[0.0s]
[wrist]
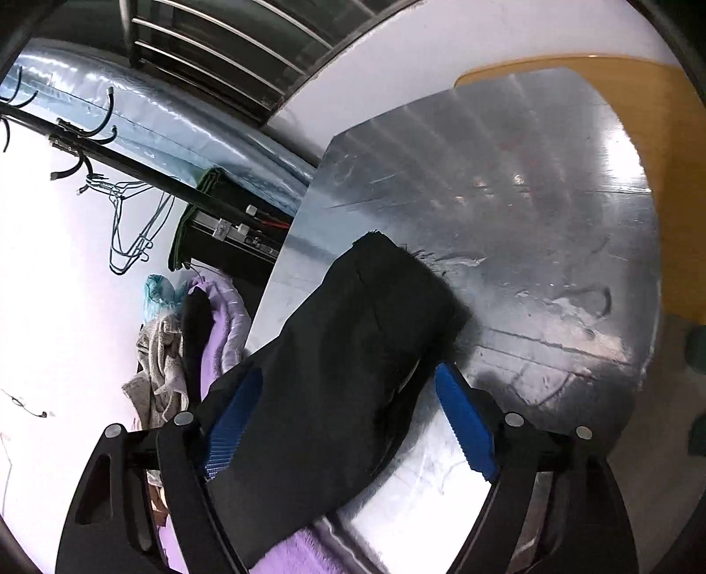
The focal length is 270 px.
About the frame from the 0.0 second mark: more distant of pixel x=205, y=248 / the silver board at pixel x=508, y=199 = pixel x=205, y=248
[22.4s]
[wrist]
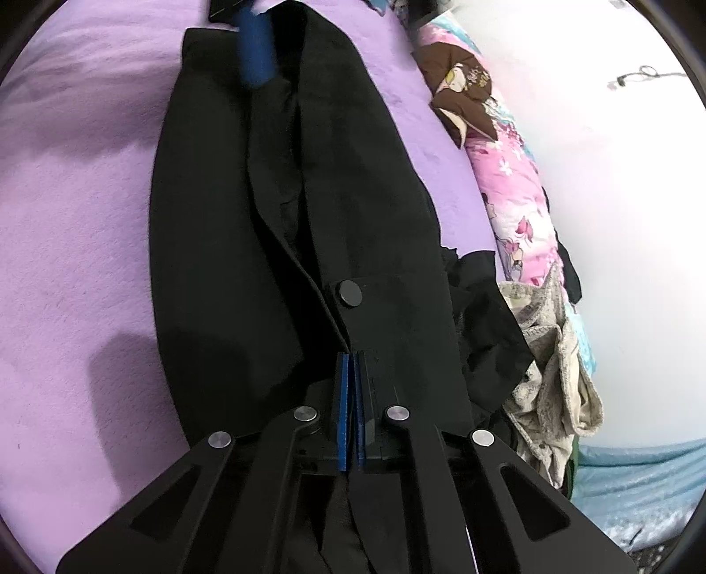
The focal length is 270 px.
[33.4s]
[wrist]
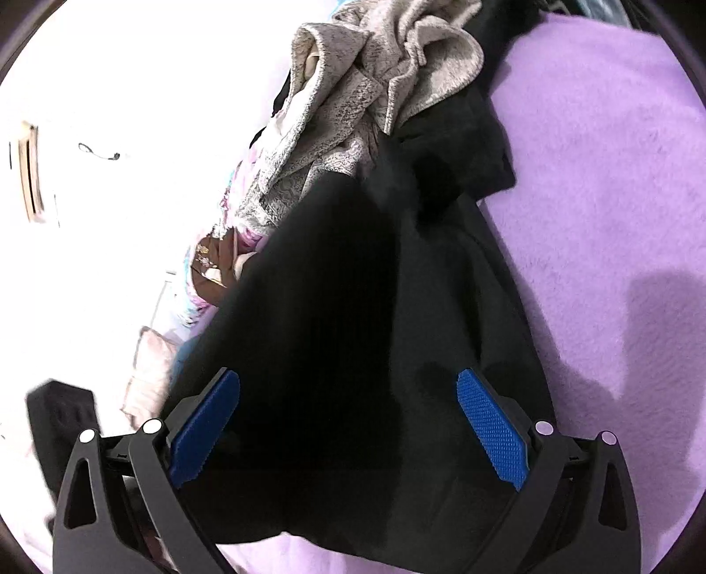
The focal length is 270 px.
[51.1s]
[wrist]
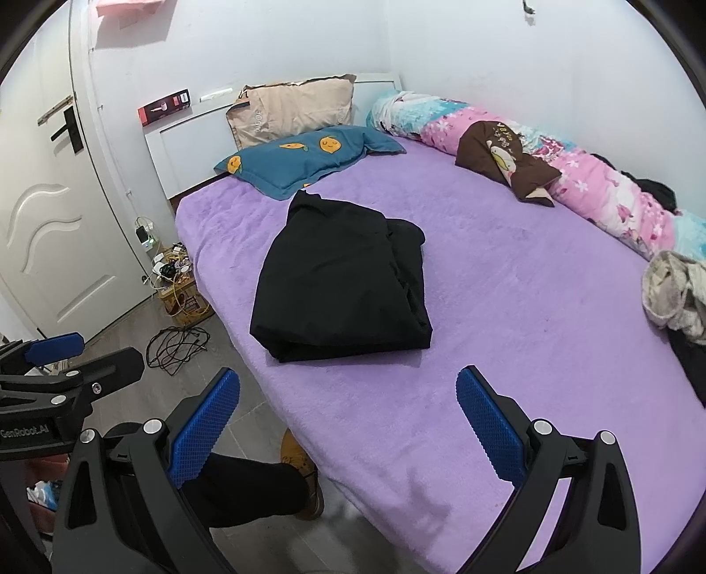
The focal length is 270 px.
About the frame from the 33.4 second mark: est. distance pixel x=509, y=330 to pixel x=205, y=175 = 137.8 centimetres
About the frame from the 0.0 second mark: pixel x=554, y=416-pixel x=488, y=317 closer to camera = pixel x=554, y=416
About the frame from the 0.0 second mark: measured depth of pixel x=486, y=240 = 15.0 centimetres
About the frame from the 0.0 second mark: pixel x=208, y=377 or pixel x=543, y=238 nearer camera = pixel x=543, y=238
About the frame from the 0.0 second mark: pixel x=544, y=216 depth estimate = 12.1 centimetres
